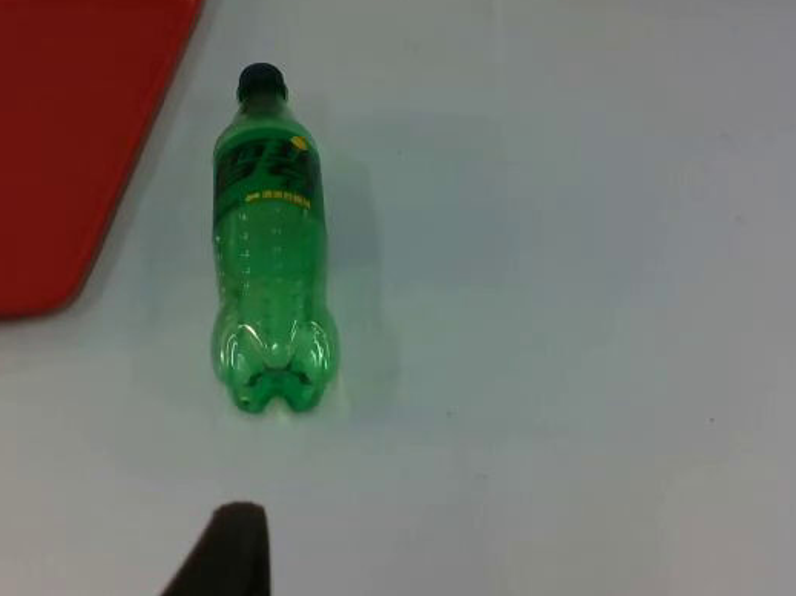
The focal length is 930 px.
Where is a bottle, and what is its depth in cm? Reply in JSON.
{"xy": [275, 340], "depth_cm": 43.9}
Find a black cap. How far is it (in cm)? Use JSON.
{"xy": [261, 77], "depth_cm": 57.4}
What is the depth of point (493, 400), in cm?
46.5
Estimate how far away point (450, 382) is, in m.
0.47
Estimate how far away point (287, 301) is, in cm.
45.2
